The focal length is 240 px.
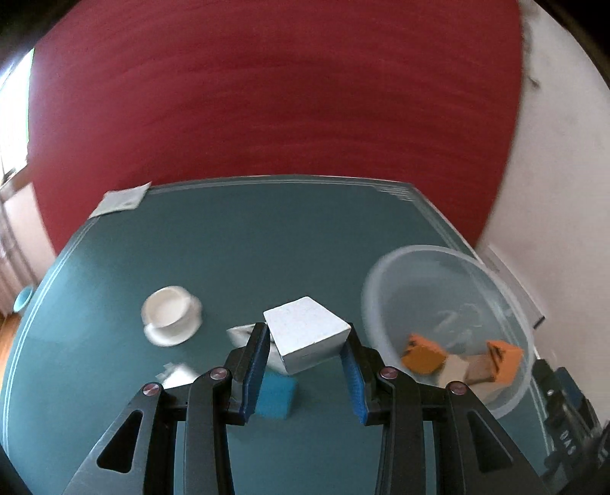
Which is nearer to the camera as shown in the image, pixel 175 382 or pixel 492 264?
pixel 175 382

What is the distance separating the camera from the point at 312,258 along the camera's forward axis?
1.002 feet

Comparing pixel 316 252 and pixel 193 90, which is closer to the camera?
pixel 316 252

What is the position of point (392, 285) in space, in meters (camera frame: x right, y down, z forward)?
(0.104, 0.022, 0.262)

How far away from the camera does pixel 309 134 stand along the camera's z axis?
0.49 meters

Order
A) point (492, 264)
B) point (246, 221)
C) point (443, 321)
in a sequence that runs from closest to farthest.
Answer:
point (443, 321) → point (246, 221) → point (492, 264)

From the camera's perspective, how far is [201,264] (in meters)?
0.28

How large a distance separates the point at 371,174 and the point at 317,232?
33.6 centimetres

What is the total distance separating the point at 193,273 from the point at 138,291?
8.0 cm

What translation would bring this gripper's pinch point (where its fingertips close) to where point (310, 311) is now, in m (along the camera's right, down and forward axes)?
(0.004, -0.012, -0.015)

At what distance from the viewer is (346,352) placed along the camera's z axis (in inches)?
3.70

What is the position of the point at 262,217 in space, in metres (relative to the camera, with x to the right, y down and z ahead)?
(-0.066, -0.078, 0.370)

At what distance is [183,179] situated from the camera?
501 millimetres

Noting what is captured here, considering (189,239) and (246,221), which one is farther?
(246,221)

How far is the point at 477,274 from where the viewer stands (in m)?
0.26

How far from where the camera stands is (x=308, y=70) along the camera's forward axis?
384 mm

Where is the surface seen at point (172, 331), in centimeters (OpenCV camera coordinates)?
(-13.1, 6.5, 20.1)

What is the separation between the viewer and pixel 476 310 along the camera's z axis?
246mm

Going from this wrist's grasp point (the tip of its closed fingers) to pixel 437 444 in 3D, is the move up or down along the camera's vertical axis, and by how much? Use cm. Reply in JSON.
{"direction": "down", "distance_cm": 2.4}

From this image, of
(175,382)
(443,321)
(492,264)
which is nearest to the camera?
(175,382)

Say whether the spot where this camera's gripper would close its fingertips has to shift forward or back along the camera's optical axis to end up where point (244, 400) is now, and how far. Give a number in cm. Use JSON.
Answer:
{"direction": "back", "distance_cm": 6.5}

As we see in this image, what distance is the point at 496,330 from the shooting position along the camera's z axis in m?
0.22

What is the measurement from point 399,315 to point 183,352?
22.8cm

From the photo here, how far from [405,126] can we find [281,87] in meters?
0.32

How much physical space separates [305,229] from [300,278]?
3.98 inches

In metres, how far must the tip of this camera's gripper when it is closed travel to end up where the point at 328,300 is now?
0.13

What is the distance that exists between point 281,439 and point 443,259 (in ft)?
0.94
